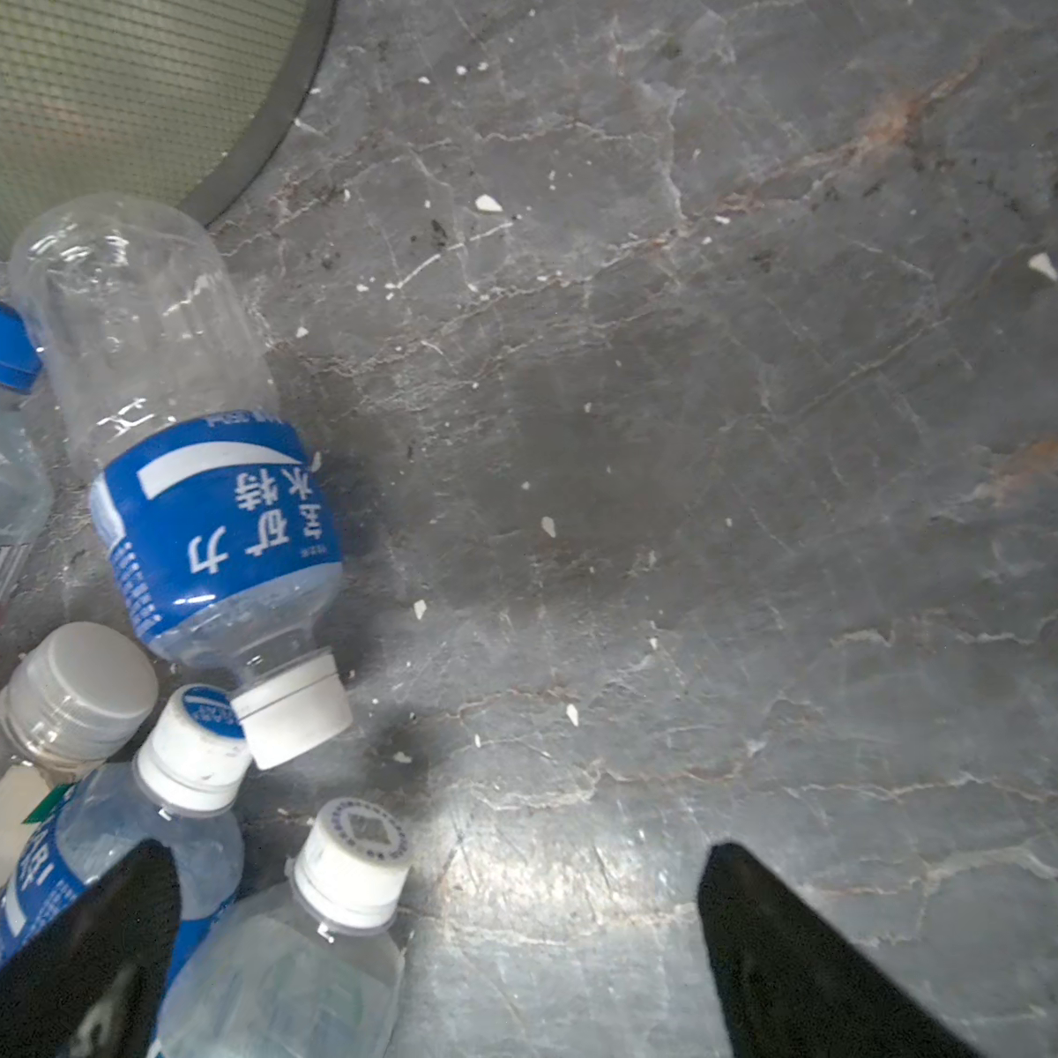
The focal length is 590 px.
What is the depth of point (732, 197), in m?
0.18
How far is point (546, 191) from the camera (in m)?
0.20
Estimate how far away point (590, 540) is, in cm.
19.0
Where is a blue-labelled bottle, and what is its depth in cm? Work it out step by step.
Location: (211, 519)
Edge pixels: (87, 196), (302, 752)
Apparent size = √((302 - 87)² + (752 - 196)²) = 596 px
Real size ≈ 15.9 cm
Depth = focal length · real size / apparent size = 590 · 15.9 / 596 = 15.7 cm
